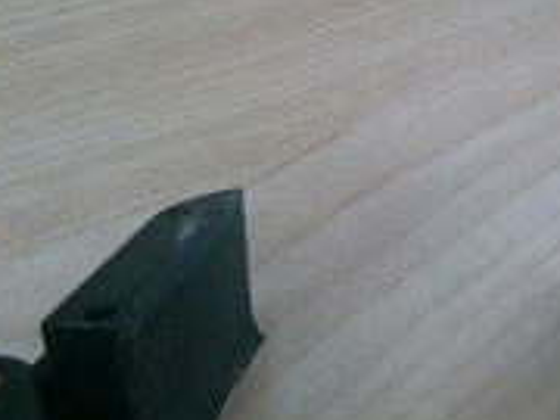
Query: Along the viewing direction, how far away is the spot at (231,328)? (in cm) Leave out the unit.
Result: 8.9
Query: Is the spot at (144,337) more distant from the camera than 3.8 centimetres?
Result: yes
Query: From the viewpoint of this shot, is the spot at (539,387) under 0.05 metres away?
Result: no
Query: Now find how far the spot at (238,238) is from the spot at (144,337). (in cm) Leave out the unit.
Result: 2.5
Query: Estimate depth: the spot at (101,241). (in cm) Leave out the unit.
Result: 12.2
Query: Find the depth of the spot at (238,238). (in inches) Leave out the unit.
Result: 3.6
